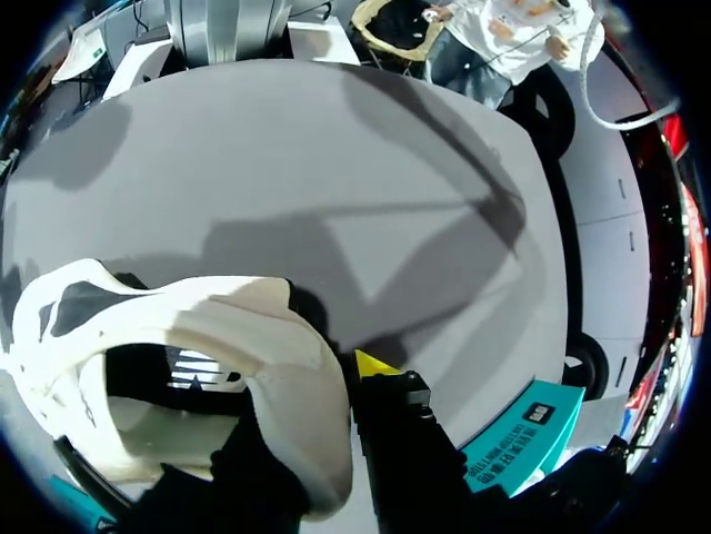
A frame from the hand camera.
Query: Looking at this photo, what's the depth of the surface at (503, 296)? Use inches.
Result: 12.3 inches
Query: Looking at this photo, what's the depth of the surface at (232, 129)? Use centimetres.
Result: 19.3 centimetres
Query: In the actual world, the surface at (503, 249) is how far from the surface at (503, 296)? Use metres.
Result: 0.075 metres
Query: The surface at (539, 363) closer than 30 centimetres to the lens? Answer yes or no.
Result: No
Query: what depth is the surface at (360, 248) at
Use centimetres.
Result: 23.0 centimetres
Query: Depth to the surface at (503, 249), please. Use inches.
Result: 12.6 inches
